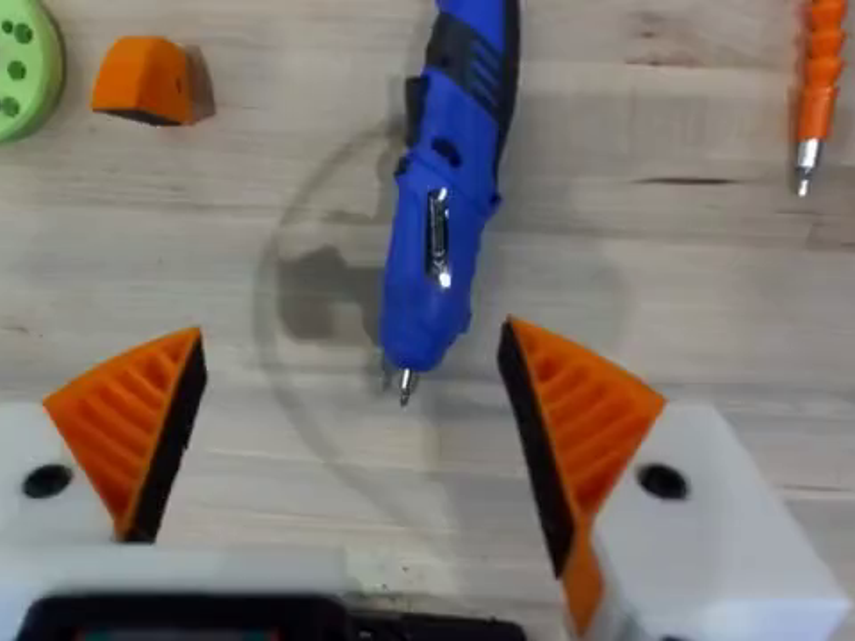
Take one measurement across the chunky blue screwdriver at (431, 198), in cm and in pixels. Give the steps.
Real size ≈ 5.1 cm
Endpoints: (395, 194), (496, 207)
Apparent size = √((496 − 395)² + (207 − 194)²) = 102 px
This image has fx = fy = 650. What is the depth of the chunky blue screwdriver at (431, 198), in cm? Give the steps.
Depth = focal length × real size ÷ apparent size = 650 × 5.1 ÷ 102 = 32.5 cm
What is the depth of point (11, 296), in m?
0.388
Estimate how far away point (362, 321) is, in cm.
37.7
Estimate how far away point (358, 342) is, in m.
0.380
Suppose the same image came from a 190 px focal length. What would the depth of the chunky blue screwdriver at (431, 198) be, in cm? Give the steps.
Depth = focal length × real size ÷ apparent size = 190 × 5.1 ÷ 102 = 9.5 cm
